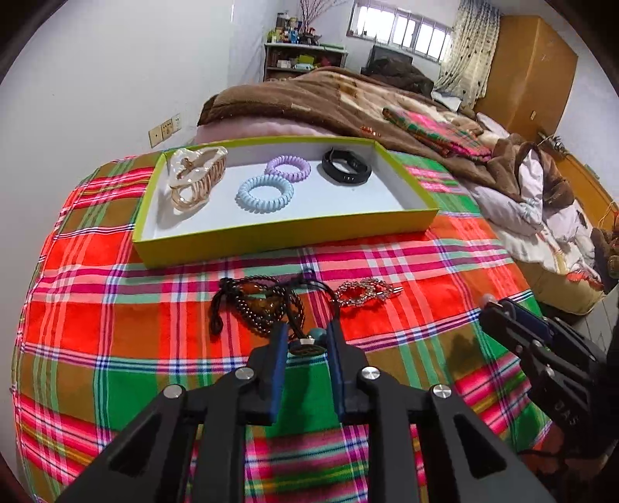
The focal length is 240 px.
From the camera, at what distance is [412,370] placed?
144mm

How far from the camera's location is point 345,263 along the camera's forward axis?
19.2 centimetres

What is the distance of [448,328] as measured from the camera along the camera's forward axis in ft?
0.55

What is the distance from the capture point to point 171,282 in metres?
0.16

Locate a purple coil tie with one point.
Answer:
[288,169]

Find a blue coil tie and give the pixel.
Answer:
(265, 192)

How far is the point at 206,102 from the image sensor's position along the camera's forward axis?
16.31 inches

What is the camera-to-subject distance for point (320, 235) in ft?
0.63

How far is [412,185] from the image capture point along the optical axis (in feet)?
0.80

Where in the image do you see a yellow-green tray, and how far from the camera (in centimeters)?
[279, 236], 17.8 centimeters

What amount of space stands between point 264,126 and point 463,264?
16.07 inches

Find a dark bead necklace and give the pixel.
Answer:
(257, 304)

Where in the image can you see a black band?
[346, 168]

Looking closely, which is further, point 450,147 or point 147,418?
point 450,147

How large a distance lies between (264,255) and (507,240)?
651mm

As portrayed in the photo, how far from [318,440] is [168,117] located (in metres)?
1.33

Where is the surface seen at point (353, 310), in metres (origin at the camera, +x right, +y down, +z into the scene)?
(0.034, 0.032, 0.167)

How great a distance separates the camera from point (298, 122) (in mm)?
402

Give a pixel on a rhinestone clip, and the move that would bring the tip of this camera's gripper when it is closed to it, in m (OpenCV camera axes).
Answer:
[364,292], offset (0.043, -0.016, 0.039)

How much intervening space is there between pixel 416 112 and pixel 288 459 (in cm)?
116.9

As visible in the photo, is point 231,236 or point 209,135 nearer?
point 231,236

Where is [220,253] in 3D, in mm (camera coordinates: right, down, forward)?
(-65, -10, 174)

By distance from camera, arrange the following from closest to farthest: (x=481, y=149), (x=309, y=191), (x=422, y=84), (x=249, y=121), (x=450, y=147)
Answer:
(x=309, y=191) < (x=249, y=121) < (x=450, y=147) < (x=481, y=149) < (x=422, y=84)
